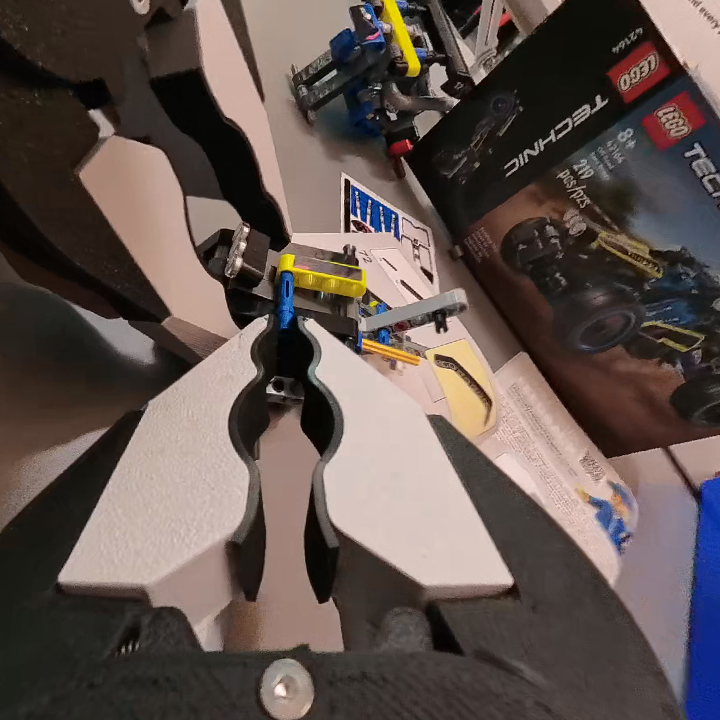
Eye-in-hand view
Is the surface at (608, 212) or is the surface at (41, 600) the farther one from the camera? surface at (608, 212)
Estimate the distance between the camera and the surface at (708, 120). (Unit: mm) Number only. 258
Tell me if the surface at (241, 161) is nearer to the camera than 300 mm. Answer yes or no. Yes.
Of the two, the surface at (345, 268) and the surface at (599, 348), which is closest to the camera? surface at (345, 268)
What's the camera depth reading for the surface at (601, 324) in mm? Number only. 321
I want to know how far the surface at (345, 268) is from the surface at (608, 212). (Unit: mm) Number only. 198
